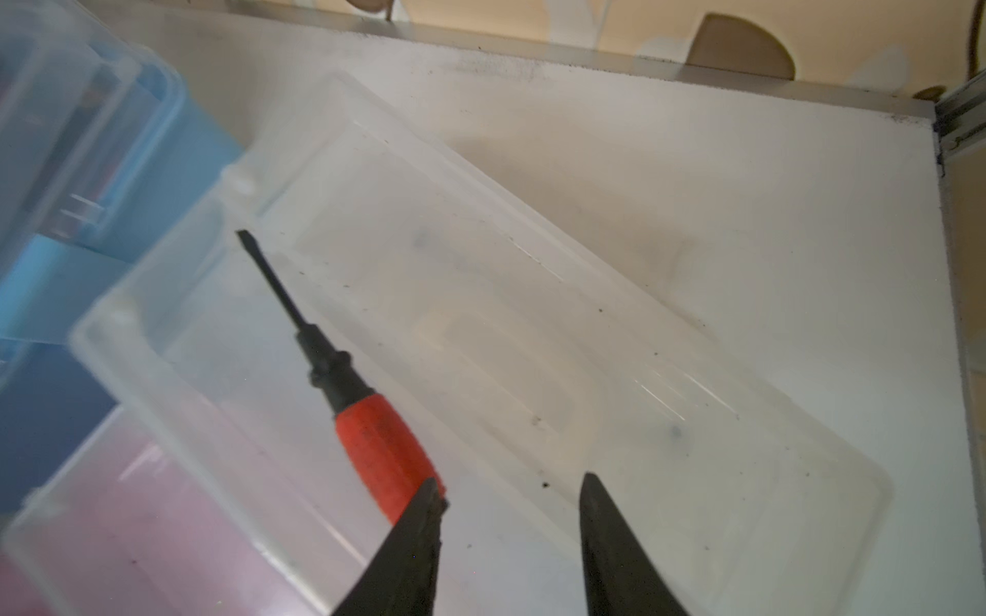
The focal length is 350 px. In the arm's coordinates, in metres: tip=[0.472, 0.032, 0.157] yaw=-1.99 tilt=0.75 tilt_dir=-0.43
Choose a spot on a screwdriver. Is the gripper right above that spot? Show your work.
Screwdriver: pixel (385, 452)
Going straight down, the gripper lands at: (497, 451)
Offset right in the picture: about -0.036 m
Offset up in the picture: about 0.010 m
Picture right, in the arm's axes = (cos(yaw), sin(yaw)) = (cos(-1.99), sin(-1.99)) = (-0.407, -0.913)
Picture up, in the arm's axes = (-sin(yaw), cos(yaw)) = (0.913, -0.407)
Move = offset right * picture right + offset up * picture up = -0.036 * (-0.407, -0.913) + 0.010 * (0.913, -0.407) = (0.024, 0.029) m
New position = tip + move = (0.472, 0.032) + (0.024, 0.029) = (0.496, 0.061) m
Length of the move = sqrt(0.024^2 + 0.029^2) = 0.038 m
Lined up (within 0.02 m)? 0.038 >= 0.02, so no
